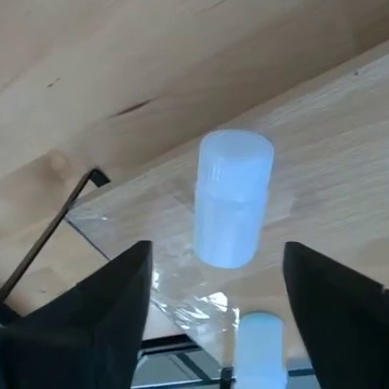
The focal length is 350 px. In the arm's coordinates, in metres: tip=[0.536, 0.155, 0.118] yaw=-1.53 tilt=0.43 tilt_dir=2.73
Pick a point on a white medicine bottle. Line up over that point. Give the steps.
White medicine bottle: pixel (230, 200)
Where the gripper would land: (237, 156)
Gap right in the picture ≈ -0.001 m
Gap up in the picture ≈ -0.019 m
Picture right, in the arm's axes = (cos(yaw), sin(yaw)) = (cos(-1.53), sin(-1.53)) = (0.041, -0.999)
Picture up, in the arm's axes = (-sin(yaw), cos(yaw)) = (0.999, 0.041)
Move = gap right × picture right + gap up × picture up = -0.001 × (0.041, -0.999) + (-0.019) × (0.999, 0.041) = (-0.019, 0.000) m
Goal = tip + move = (0.536, 0.155) + (-0.019, 0.000) = (0.517, 0.155) m
Distance to move = √((-0.019)² + 0.000²) = 0.019 m
Lined up to begin with (within 0.02 m)? 0.019 < 0.02, so yes
